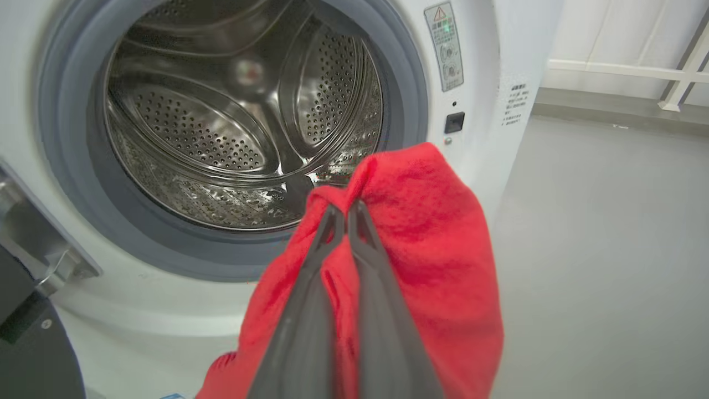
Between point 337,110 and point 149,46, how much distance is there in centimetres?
38.9

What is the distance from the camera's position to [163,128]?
0.568 meters

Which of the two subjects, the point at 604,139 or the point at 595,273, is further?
the point at 604,139

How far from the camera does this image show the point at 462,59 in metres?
0.274

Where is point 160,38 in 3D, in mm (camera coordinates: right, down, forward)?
(-338, -270, 470)

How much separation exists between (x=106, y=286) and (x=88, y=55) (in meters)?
0.238

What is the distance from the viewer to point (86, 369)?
0.321 metres

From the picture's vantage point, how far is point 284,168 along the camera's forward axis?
71.9cm

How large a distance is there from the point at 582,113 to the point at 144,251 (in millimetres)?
1829

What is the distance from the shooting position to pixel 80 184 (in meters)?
0.221

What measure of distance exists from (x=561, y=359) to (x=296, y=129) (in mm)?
753

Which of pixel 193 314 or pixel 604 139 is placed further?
pixel 604 139

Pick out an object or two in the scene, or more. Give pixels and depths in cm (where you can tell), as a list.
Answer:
- red garment (432, 243)
- steel drum (232, 138): 63.0 cm

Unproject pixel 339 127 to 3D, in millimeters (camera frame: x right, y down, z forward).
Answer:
(-34, -166, 702)

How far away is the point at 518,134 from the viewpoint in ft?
1.110

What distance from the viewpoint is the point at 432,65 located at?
10.50 inches

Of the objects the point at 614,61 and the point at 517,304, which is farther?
the point at 614,61

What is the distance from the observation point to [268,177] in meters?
0.711
